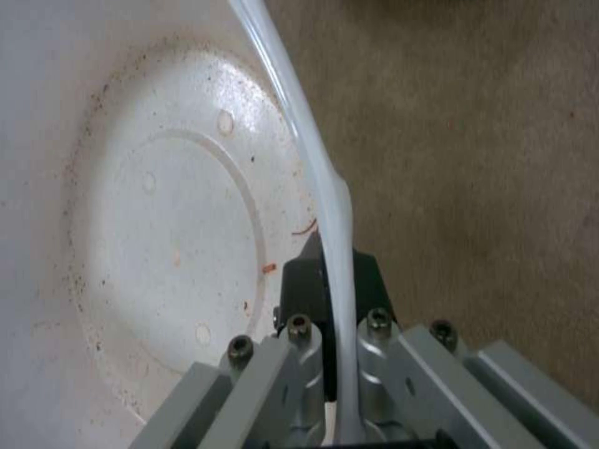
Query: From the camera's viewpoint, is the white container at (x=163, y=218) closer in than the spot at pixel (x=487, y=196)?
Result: Yes.
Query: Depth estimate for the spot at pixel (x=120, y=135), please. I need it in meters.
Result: 0.194 meters.
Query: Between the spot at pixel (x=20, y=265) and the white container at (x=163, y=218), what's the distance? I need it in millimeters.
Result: 92 millimeters.
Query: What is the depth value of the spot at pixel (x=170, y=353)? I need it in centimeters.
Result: 20.0 centimeters.
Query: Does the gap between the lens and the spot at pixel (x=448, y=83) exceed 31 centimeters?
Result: Yes.
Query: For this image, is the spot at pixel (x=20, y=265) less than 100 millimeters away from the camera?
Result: No.
